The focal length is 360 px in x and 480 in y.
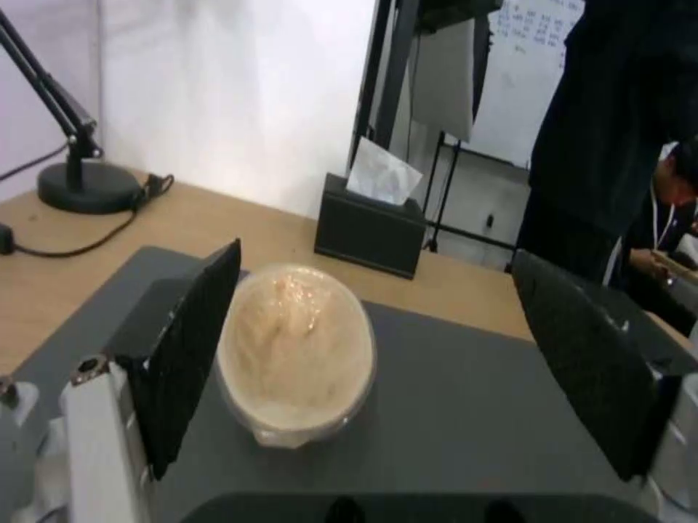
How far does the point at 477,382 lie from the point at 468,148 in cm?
263.0

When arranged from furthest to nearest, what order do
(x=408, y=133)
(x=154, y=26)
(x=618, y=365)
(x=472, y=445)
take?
(x=408, y=133)
(x=154, y=26)
(x=472, y=445)
(x=618, y=365)

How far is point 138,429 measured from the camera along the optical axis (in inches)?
3.00

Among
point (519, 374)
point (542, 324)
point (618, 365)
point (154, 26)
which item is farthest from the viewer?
point (154, 26)

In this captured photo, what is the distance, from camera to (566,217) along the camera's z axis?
4.062ft

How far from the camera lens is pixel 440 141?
285.8 centimetres

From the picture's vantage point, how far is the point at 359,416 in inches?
15.11

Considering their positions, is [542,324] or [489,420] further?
[489,420]

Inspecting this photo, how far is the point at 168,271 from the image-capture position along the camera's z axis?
499mm

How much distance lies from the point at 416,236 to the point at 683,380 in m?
0.599

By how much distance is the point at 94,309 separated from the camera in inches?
15.79

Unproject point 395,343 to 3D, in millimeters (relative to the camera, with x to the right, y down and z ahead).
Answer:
(70, 87, 504)

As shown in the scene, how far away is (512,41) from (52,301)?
2.987m

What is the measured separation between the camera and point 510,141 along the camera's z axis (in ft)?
9.213

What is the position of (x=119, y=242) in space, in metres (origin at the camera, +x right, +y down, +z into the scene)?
(-0.339, -0.022, 0.529)

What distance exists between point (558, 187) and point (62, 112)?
1354 mm

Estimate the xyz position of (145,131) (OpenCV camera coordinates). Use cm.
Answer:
(-43.6, -21.1, 76.6)

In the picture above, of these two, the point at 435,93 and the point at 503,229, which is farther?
the point at 503,229

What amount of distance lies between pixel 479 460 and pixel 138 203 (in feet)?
2.016

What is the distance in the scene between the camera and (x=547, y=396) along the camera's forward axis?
499mm

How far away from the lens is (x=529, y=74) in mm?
2661

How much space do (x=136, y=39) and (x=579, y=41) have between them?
1268 millimetres

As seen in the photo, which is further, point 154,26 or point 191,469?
point 154,26
